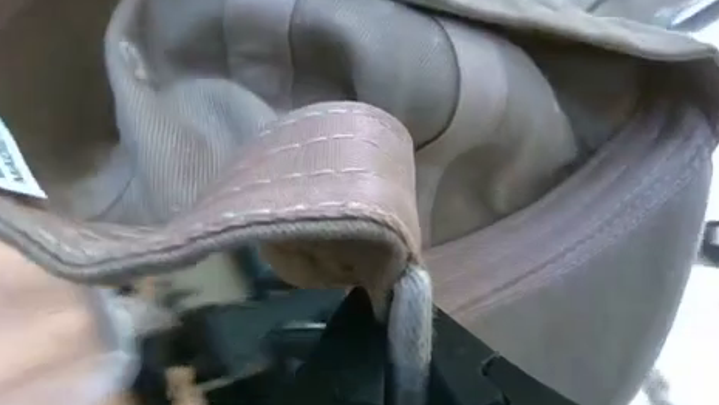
Prompt: Work out how far the surface at (543, 269) is from the camera's viewpoint.
1) 98 mm
2) 155 mm
Response: 2

Prompt: By how much does the camera's distance to the surface at (54, 350) exceed its distance to the surface at (558, 271)?
1) 1677 mm
2) 778 mm
3) 3617 mm
4) 361 mm
Response: 4

Prompt: How far do you reckon the surface at (558, 271) is from the surface at (599, 294) (millimetres)?
Response: 19 mm

Prompt: What is the true 3D distance from the surface at (57, 291) to the surface at (54, 350)?
1) 147 mm
2) 644 mm
3) 307 mm
4) 70 mm
Response: 4

Prompt: If I drew a straight line from the surface at (452, 343) to the surface at (543, 269), how long would it be?
1) 60 mm
2) 87 mm
Response: 2

